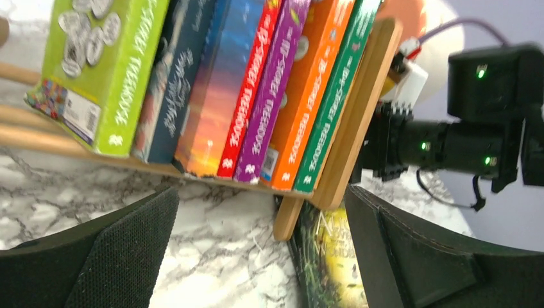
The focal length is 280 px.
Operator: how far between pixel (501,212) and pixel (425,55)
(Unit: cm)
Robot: About 47.0 cm.
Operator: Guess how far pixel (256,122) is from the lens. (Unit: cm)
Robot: About 22.9 cm.
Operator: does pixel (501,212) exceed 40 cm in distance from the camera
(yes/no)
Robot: Yes.
